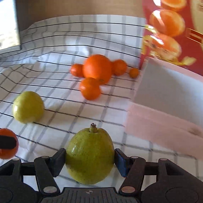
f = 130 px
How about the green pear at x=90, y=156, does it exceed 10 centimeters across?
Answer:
No
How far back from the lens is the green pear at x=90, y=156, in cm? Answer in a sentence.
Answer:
In camera coordinates, the green pear at x=90, y=156 has a depth of 10.8 centimeters.
